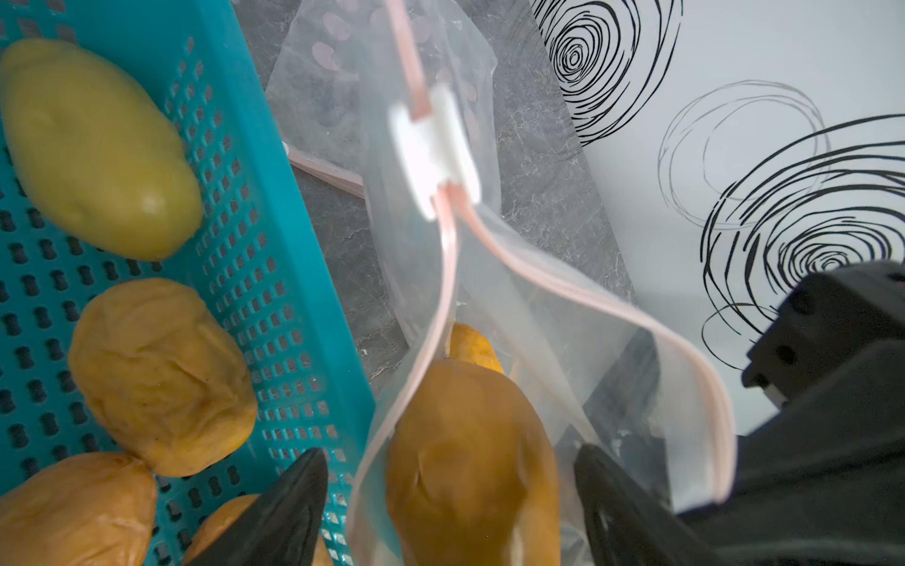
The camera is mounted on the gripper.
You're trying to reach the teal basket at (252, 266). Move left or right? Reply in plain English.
Left, that's it.

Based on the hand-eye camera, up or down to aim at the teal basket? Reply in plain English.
Looks like up.

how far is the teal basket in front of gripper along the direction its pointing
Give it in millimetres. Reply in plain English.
72mm along the approach axis.

